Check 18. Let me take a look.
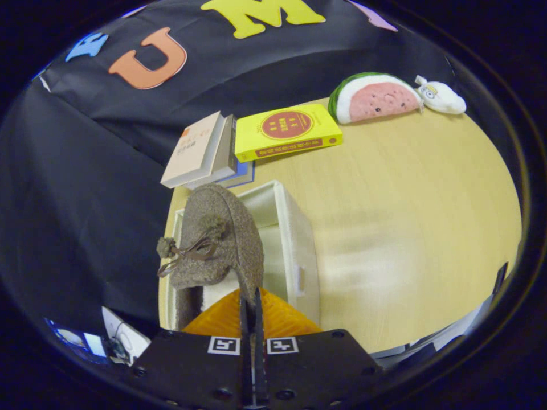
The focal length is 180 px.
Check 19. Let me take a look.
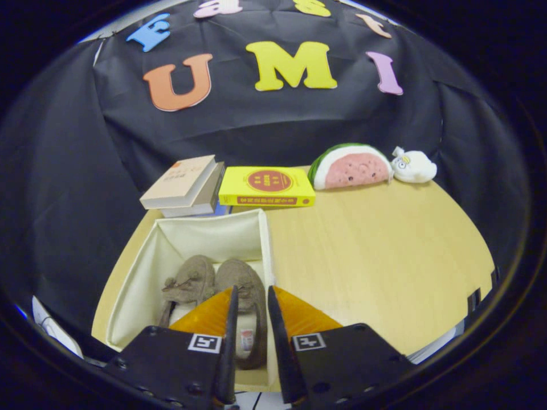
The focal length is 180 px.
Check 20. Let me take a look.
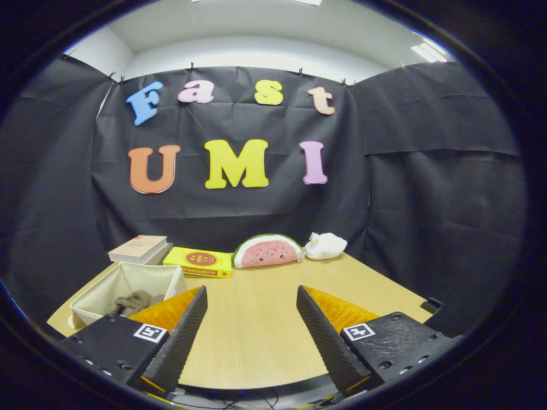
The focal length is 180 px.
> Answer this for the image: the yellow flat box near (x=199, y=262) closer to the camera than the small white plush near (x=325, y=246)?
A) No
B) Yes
B
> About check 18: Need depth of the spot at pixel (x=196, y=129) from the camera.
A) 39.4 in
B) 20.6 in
B
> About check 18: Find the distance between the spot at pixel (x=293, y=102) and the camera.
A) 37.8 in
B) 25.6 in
B
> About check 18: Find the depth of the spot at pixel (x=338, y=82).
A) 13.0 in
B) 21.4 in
B
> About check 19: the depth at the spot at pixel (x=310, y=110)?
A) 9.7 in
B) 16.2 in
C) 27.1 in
C
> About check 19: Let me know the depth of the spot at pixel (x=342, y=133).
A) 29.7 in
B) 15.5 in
A
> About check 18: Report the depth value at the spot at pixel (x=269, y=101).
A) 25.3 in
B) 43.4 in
A
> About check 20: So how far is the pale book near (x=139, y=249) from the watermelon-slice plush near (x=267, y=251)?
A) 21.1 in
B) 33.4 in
A
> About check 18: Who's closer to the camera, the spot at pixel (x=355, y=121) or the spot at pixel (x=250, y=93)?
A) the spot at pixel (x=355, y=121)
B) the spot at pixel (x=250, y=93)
A
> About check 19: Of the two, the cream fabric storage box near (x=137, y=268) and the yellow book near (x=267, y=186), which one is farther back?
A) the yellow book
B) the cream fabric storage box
A
